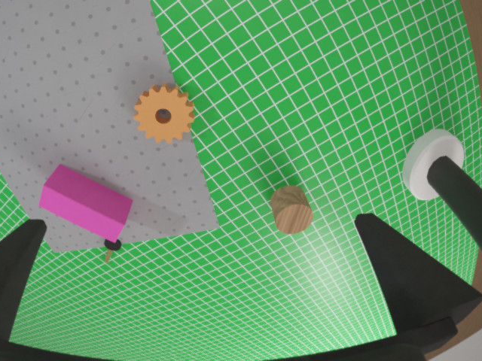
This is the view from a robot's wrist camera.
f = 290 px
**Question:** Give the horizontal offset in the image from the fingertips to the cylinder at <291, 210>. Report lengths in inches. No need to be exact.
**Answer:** Approximately 4 inches right.

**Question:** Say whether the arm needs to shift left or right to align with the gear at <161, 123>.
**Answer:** Hmm, left.

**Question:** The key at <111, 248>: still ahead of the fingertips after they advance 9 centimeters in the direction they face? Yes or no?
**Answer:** Yes

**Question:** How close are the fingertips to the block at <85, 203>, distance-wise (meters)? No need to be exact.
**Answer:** The block at <85, 203> is 0.21 meters away.

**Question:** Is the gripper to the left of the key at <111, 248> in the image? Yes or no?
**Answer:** No

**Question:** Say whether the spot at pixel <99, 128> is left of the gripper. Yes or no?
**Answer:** Yes

